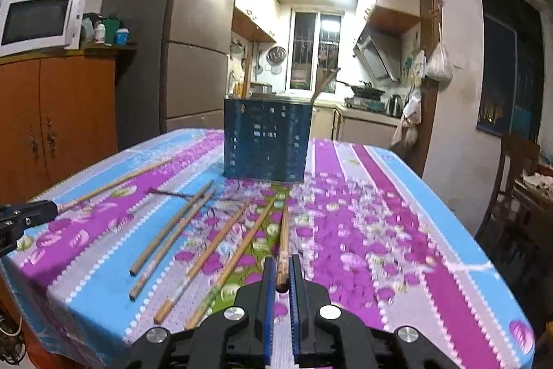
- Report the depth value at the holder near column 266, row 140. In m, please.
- 0.401 metres
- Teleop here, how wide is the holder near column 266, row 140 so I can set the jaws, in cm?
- 14.5 centimetres
